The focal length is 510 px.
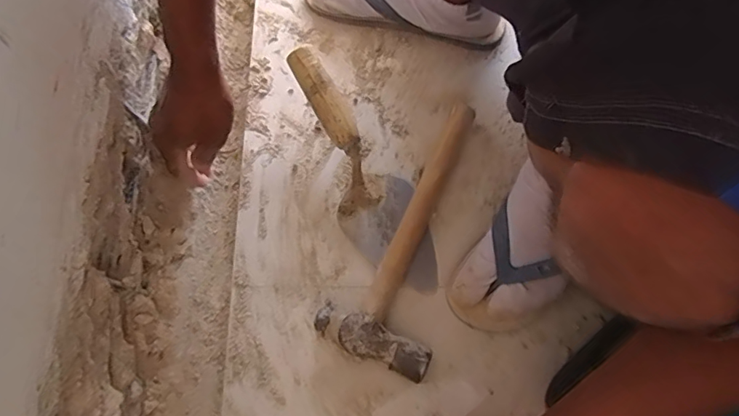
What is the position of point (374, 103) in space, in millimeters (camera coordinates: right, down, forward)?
(7, -128, 631)

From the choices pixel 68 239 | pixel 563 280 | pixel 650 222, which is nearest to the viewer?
pixel 650 222

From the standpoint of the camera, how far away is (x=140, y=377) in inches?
19.44

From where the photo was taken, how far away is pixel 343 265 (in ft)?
1.834

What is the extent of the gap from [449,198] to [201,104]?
0.940 feet

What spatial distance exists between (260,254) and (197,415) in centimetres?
17.8

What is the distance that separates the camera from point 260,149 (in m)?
0.604

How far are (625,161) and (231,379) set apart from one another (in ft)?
1.496

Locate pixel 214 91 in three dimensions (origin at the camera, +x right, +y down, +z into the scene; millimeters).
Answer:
(-140, -106, 465)

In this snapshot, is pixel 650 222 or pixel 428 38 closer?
pixel 650 222

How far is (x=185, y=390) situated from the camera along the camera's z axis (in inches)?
21.17

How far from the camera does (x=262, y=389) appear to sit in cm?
51.3

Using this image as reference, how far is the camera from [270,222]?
1.888 ft

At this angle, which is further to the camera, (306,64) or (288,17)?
(288,17)

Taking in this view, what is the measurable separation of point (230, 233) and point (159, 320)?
13.4 cm

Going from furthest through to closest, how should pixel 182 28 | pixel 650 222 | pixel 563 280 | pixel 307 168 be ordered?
pixel 307 168 > pixel 563 280 > pixel 182 28 > pixel 650 222

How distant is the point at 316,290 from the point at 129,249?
188mm

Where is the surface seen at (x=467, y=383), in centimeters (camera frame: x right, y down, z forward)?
(10.0, 17.9, 52.2)

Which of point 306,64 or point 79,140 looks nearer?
point 79,140

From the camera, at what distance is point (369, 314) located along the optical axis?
51.1cm

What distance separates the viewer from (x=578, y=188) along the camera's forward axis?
0.616 ft

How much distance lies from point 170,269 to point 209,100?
189 mm

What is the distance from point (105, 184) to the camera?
0.397 meters
